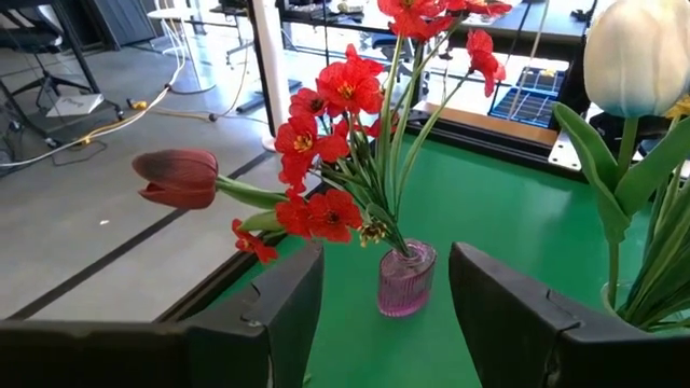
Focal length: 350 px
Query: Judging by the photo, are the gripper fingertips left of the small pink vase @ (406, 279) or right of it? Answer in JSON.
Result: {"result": "left"}
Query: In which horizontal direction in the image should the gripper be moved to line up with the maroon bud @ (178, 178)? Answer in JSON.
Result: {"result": "left"}
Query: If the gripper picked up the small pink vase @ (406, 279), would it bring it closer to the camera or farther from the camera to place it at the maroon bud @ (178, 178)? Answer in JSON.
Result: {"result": "closer"}
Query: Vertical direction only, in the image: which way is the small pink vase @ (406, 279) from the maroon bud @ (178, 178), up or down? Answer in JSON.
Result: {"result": "down"}
